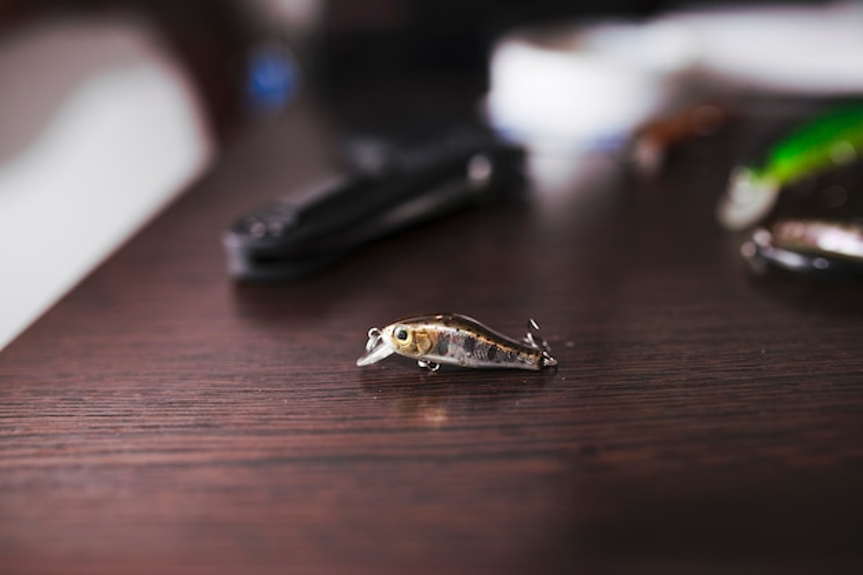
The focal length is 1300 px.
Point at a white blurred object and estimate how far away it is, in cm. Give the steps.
Pixel: (583, 82)
Endpoints: (487, 101), (691, 61)
Size in the image = √((691 - 487)² + (101 - 61)²) = 208 px
True size ≈ 7.7 cm
Distance from the camera = focal length · true size / size in the image = 1300 · 7.7 / 208 = 48.1 cm
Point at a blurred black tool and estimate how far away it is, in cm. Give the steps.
Pixel: (372, 203)
Endpoints: (229, 261), (519, 148)
Size in the image = √((519 - 229)² + (261 - 148)²) = 311 px
True size ≈ 9.1 cm
Distance from the camera = focal length · true size / size in the image = 1300 · 9.1 / 311 = 38.0 cm
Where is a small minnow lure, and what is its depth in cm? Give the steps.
Pixel: (455, 344)
Endpoints: (368, 338), (549, 350)
Size in the image = √((549 - 368)² + (350 - 338)²) = 181 px
True size ≈ 4.3 cm
Distance from the camera = focal length · true size / size in the image = 1300 · 4.3 / 181 = 30.9 cm
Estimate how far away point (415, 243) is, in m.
0.383
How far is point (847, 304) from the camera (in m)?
0.336
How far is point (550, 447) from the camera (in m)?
0.288
